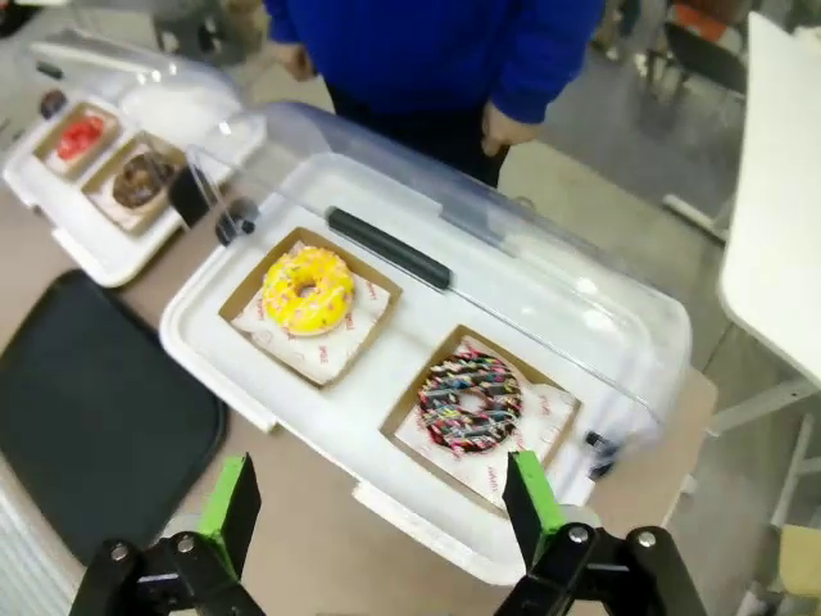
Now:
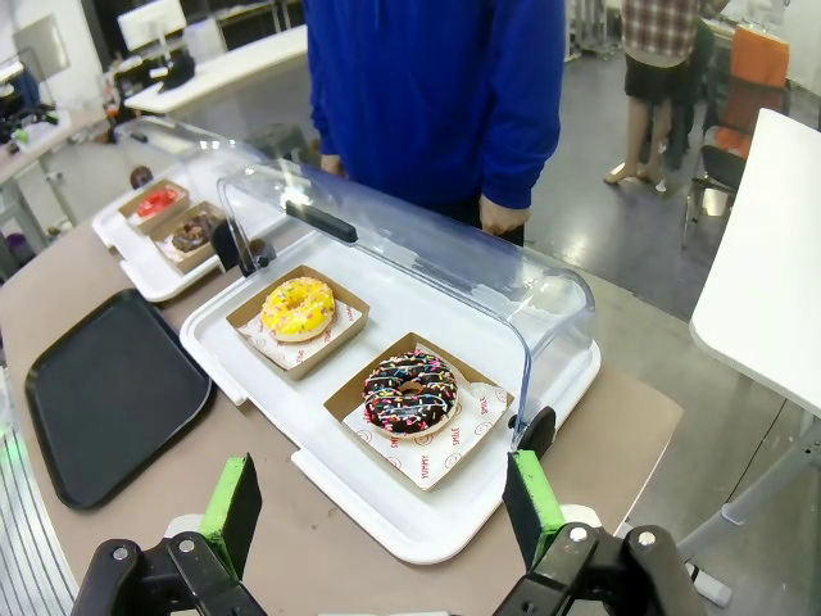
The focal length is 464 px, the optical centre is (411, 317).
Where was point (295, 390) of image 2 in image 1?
[326, 399]
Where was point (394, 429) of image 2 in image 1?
[464, 451]
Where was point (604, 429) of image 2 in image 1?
hidden
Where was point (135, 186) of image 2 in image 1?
[47, 116]
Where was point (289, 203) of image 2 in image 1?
[324, 208]
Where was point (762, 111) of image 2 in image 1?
[752, 15]
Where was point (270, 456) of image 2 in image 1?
[319, 485]
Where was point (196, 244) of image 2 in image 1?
[145, 197]
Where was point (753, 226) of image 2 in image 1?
[764, 166]
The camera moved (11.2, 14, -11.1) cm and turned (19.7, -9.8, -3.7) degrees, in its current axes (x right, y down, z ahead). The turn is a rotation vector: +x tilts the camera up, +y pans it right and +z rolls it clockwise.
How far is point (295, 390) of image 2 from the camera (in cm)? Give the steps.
Match in image 1: (326, 399)
Lens distortion: small
Corrected for the turn = (326, 399) rotated by (-19.7, 9.8, 3.7) degrees = (390, 575)
Disparity in y = 575 - 390 = 185 px
Pixels from centre = 575 - 317 = 258 px
Depth = (focal length * move down - pixels from centre * move ahead) / disparity = (464 * 14 - 258 * (-11.1)) / 185 = (6496 - (-2863.8)) / 185 = 9359.8 / 185 = 50.6 cm
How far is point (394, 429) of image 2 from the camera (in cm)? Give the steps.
Match in image 1: (464, 451)
Lens distortion: small
Corrected for the turn = (464, 451) rotated by (-19.7, 9.8, 3.7) degrees = (549, 669)
Disparity in y = 669 - 429 = 240 px
Pixels from centre = 669 - 317 = 352 px
Depth = (focal length * move down - pixels from centre * move ahead) / disparity = (464 * 14 - 352 * (-11.1)) / 240 = (6496 - (-3907.2)) / 240 = 10403.2 / 240 = 43.3 cm
